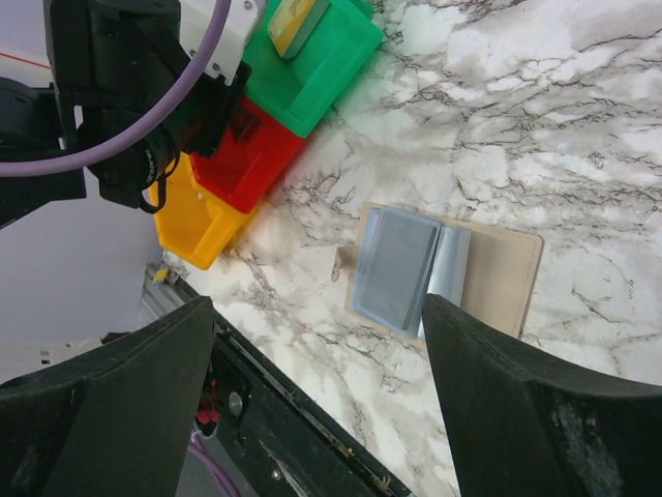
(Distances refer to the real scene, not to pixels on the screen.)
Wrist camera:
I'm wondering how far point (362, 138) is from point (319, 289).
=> 154 mm
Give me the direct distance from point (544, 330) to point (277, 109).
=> 292 mm
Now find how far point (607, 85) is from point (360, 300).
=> 232 mm
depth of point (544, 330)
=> 257 mm
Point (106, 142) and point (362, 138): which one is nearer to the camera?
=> Point (106, 142)
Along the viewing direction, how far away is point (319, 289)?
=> 415 mm
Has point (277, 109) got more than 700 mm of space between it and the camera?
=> No
